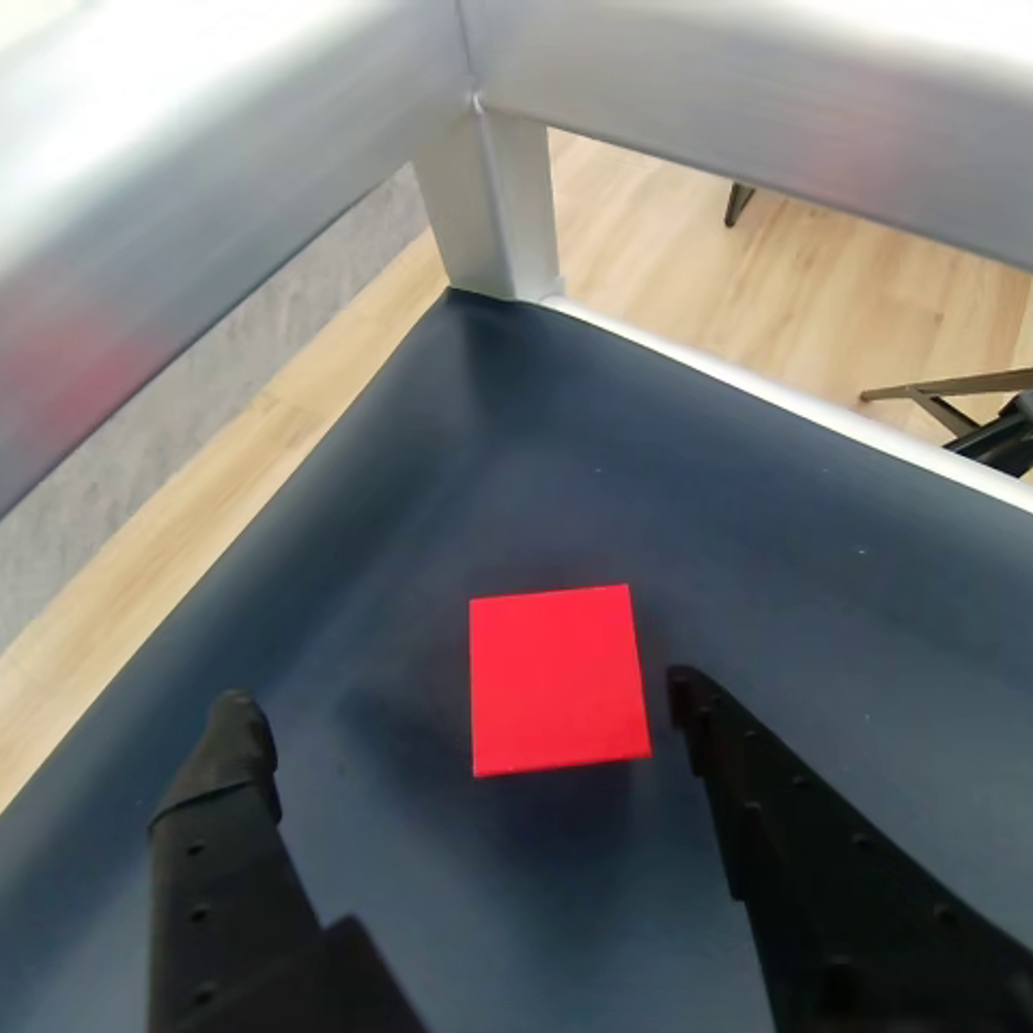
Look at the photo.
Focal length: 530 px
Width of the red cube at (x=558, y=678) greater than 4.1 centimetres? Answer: No.
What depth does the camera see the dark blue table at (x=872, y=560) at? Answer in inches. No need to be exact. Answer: About 5 inches.
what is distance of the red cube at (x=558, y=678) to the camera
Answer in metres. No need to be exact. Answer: That's 0.09 metres.
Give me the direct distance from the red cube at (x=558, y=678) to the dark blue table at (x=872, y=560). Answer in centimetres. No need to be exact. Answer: About 8 centimetres, straight-line.
